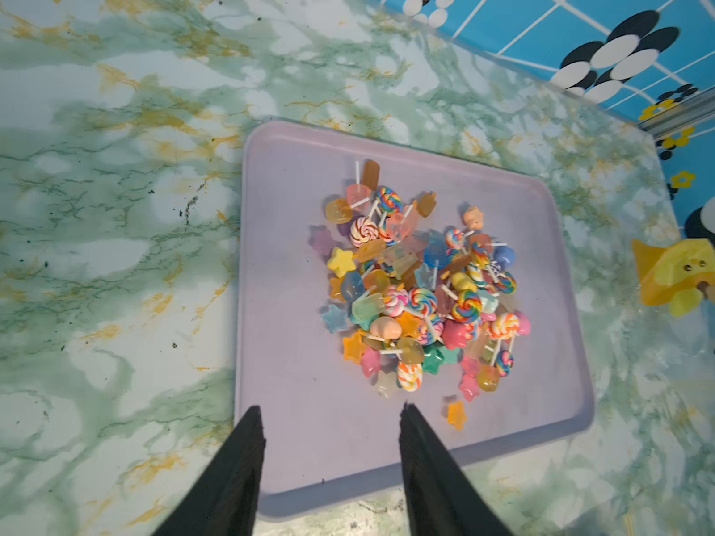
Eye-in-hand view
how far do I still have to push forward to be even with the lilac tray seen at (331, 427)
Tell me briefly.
8.6 cm ahead.
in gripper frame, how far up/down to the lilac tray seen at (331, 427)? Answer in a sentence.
Move 12.8 cm down.
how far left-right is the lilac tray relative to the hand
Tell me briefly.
Just about 0.4 cm to the right.
